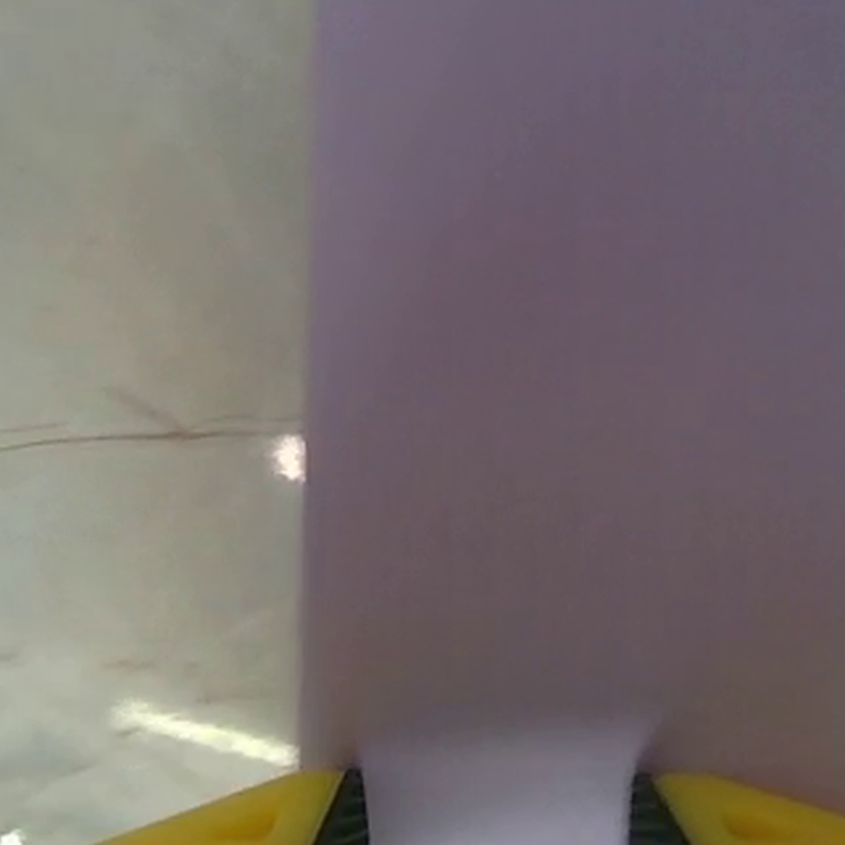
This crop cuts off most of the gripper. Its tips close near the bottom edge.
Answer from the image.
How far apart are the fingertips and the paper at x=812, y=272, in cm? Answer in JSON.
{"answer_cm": 5.6}

